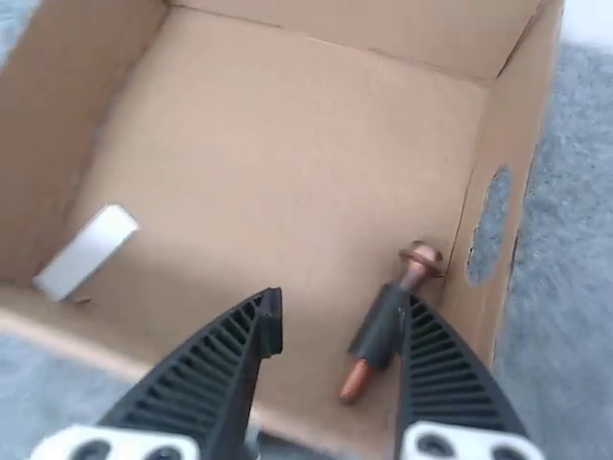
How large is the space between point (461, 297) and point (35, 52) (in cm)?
19.6

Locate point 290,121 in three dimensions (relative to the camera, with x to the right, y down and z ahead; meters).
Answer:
(-0.013, -0.056, 0.221)

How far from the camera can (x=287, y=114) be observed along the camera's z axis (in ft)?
0.729

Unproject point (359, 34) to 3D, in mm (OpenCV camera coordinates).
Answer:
(23, -102, 225)

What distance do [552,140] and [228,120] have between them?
16.4cm

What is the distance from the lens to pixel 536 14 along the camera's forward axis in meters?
0.179

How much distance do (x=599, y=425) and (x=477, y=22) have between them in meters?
0.184

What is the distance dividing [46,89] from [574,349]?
254 mm

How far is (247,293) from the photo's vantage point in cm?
19.9

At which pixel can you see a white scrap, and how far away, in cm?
(87, 250), 20.5 cm

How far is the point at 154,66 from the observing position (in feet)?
0.750

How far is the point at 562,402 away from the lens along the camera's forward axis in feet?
0.615

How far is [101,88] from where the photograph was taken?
21.0 cm

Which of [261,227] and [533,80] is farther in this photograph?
[261,227]

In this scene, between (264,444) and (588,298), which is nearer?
(264,444)

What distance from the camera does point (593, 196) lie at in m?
0.210

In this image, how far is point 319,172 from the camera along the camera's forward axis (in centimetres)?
21.4
